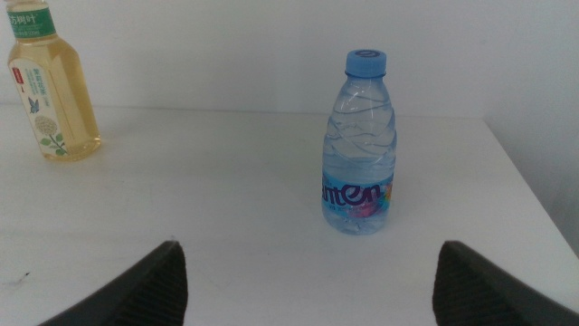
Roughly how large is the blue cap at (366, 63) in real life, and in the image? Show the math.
Actual span ≈ 3.0 cm
Opposite edges: (346, 63), (385, 63)
Apparent span = 385 - 346 = 39 px
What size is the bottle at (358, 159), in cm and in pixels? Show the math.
Actual span ≈ 16.4 cm
Opposite edges: (352, 234), (367, 50)
Apparent span = √((367 - 352)² + (234 - 50)²) = 185 px
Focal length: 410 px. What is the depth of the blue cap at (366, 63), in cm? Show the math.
Distance = focal length · actual span / apparent span = 410 · 3.0 / 39 = 31.5 cm
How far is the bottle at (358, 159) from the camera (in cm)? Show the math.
Distance = focal length · actual span / apparent span = 410 · 16.4 / 185 = 36.3 cm
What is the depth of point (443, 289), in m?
0.112
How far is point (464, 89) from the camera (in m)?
0.589
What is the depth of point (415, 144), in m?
0.548
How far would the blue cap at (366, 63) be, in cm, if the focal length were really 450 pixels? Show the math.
Distance = focal length · actual span / apparent span = 450 · 3.0 / 39 = 34.6 cm
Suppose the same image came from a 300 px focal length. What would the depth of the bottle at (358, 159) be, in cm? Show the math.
Distance = focal length · actual span / apparent span = 300 · 16.4 / 185 = 26.6 cm
